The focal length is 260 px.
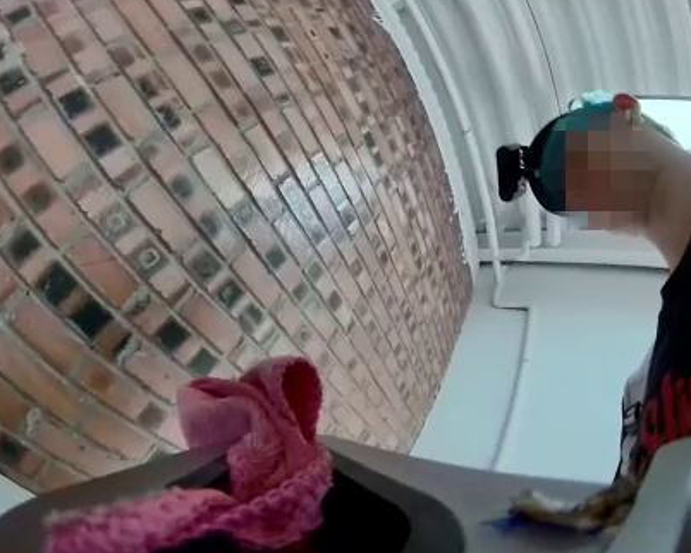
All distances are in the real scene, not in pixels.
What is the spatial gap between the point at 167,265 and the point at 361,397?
2.150 feet

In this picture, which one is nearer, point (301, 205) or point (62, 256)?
point (62, 256)

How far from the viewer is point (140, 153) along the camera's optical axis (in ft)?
1.037

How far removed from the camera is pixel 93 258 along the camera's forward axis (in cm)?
26.8

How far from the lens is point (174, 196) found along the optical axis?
0.362 m

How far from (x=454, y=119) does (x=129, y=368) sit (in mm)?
1924

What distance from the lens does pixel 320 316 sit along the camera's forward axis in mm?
616

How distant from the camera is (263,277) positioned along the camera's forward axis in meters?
0.495

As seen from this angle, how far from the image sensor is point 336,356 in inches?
25.96

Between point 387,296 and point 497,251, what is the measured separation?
3.354 feet

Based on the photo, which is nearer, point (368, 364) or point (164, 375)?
point (164, 375)

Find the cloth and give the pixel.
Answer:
(260, 476)

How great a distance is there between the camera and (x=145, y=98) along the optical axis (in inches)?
12.34

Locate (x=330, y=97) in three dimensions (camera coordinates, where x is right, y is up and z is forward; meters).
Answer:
(-0.026, 0.491, 0.647)

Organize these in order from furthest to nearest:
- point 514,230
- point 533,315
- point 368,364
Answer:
1. point 514,230
2. point 533,315
3. point 368,364

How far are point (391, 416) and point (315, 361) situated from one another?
0.509 meters

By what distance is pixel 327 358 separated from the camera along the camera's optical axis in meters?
0.634

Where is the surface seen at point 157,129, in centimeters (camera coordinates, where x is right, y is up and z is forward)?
(-29.5, 25.2, 33.4)
